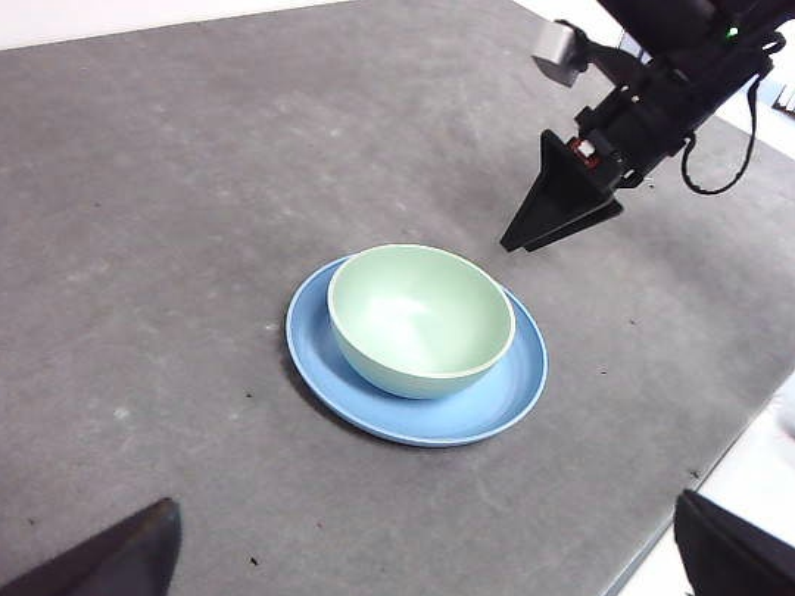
Can you say whether moving the gripper left would take it away from the blue plate at (508,406)?
[a] Yes [b] No
-> a
Is the direct distance between the green bowl at (421,320) and the gripper's fingertips over 0.61 m?
[a] Yes [b] No
-> b
Does forward motion of 0.59 m put the gripper's fingertips on the far side of the point level with the blue plate at (508,406)?
[a] Yes [b] No
-> a
